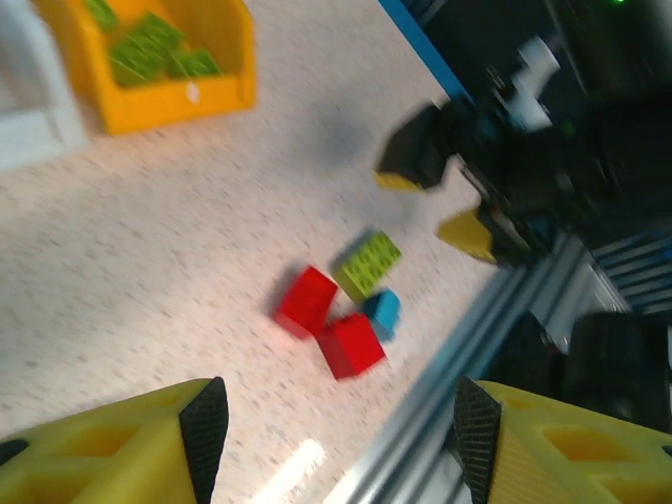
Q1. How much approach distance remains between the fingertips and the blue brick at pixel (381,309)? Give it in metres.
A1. 0.205m.

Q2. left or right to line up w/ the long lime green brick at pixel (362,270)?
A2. Right.

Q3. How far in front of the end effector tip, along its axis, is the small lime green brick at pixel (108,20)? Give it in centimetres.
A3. 28.6cm.

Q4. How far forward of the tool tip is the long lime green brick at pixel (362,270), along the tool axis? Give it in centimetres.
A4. 23.4cm.

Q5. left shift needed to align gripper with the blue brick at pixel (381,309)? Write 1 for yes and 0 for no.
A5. 0

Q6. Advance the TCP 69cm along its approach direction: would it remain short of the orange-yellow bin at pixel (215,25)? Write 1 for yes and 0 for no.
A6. 0

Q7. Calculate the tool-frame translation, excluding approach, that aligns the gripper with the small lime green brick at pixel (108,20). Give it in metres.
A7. 0.181m left and 0.090m up.

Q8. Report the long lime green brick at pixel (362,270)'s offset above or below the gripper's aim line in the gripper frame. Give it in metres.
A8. 0.099m down.

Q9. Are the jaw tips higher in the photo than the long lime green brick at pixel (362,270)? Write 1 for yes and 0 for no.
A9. 0.

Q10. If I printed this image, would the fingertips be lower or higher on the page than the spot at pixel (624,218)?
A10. Lower.

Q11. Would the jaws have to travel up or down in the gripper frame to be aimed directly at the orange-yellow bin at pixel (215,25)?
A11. Up.

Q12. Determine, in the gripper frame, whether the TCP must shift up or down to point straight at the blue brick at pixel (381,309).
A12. Down.

